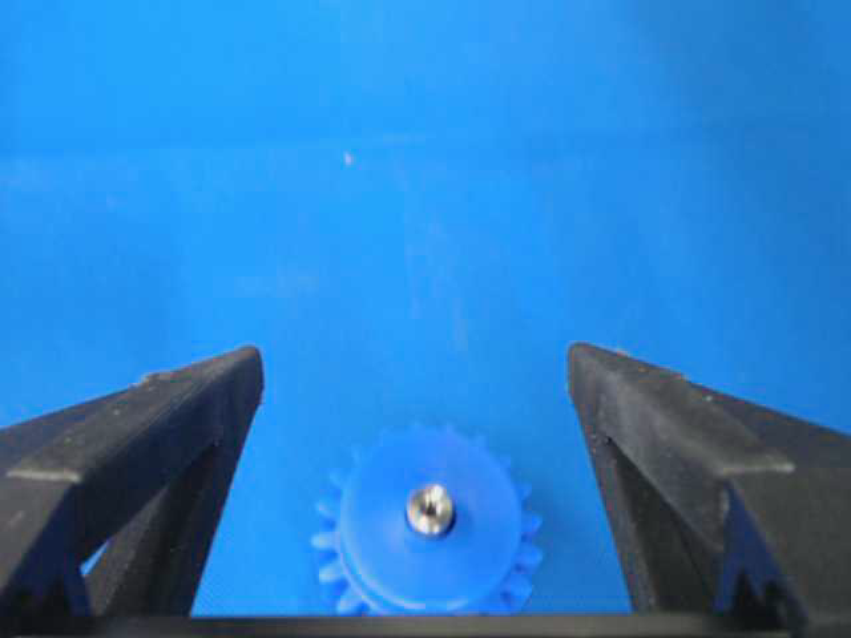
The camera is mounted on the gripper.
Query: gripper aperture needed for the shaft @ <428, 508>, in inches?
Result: 0.5 inches
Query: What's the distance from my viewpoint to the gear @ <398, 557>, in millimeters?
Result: 220 millimeters
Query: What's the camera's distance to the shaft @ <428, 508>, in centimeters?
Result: 22.4 centimeters
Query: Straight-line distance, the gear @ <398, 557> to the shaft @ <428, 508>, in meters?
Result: 0.015 meters
